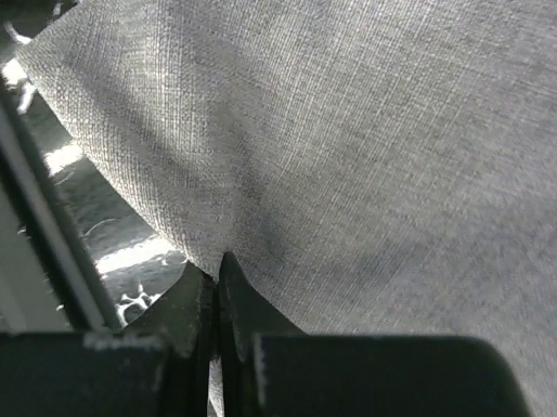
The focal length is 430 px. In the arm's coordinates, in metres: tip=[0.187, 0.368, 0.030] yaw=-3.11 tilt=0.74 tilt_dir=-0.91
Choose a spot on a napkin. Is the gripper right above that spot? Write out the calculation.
Napkin: pixel (358, 100)
Going straight down, the gripper lands at: (232, 244)
Error right in the picture ≈ 0.043 m
Error up in the picture ≈ 0.055 m
Picture right, in the arm's axes = (cos(yaw), sin(yaw)) = (cos(-3.11), sin(-3.11)) = (-1.000, -0.032)
Picture up, in the arm's axes = (-sin(yaw), cos(yaw)) = (0.032, -1.000)
Move = error right * picture right + error up * picture up = 0.043 * (-1.000, -0.032) + 0.055 * (0.032, -1.000) = (-0.041, -0.056) m
Target = tip + move = (0.187, 0.368) + (-0.041, -0.056) = (0.146, 0.312) m
Length of the move = sqrt((-0.041)^2 + (-0.056)^2) = 0.069 m
Lined up (within 0.02 m)? 0.069 >= 0.02, so no
